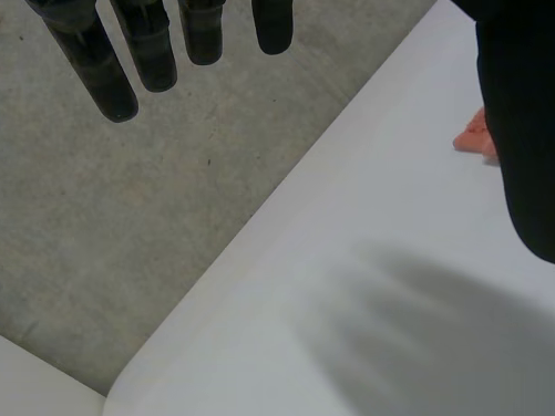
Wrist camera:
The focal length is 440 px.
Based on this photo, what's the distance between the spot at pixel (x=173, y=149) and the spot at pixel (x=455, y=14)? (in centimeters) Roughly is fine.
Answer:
41cm
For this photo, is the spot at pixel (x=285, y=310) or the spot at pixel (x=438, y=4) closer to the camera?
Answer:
the spot at pixel (x=285, y=310)
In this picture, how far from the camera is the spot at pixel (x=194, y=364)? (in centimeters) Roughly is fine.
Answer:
46cm
